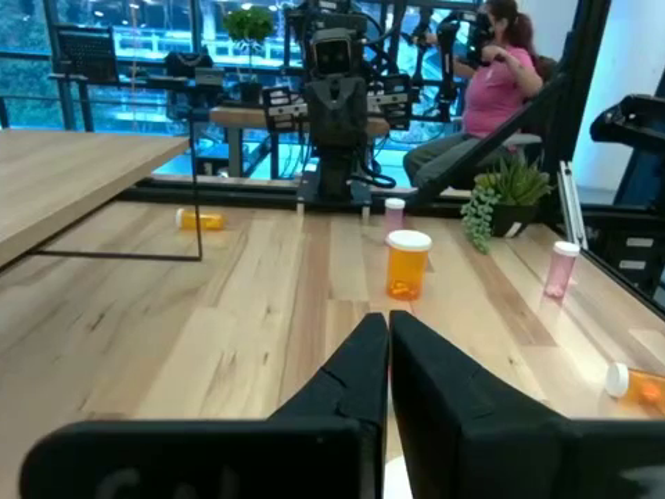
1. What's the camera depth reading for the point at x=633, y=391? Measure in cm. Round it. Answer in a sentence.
The camera is 35 centimeters from the point at x=633, y=391.
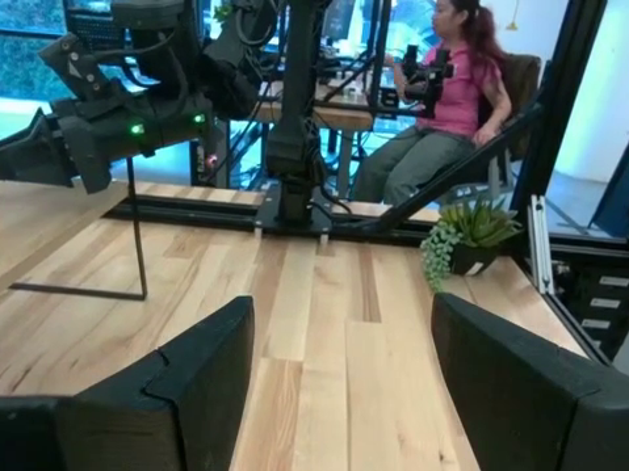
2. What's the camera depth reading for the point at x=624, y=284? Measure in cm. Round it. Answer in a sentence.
The camera is 71 centimeters from the point at x=624, y=284.
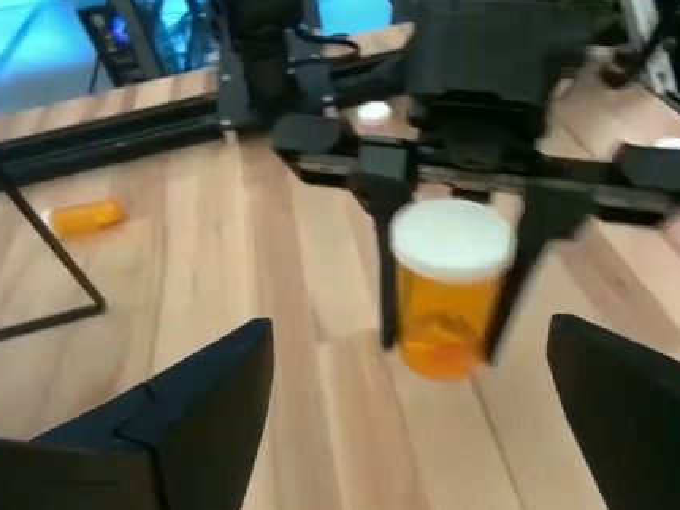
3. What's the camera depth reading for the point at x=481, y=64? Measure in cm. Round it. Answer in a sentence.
The camera is 17 centimeters from the point at x=481, y=64.
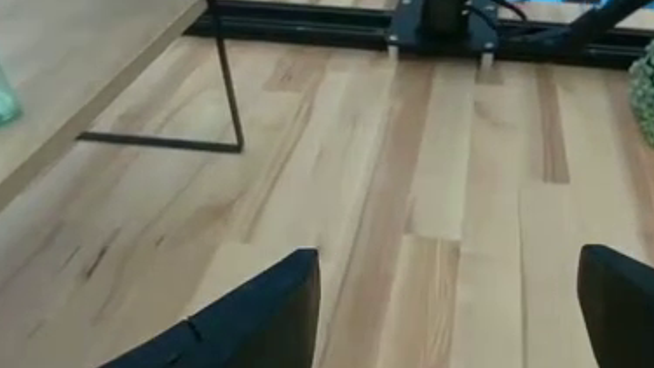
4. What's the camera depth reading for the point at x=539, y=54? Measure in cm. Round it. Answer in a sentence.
The camera is 62 centimeters from the point at x=539, y=54.
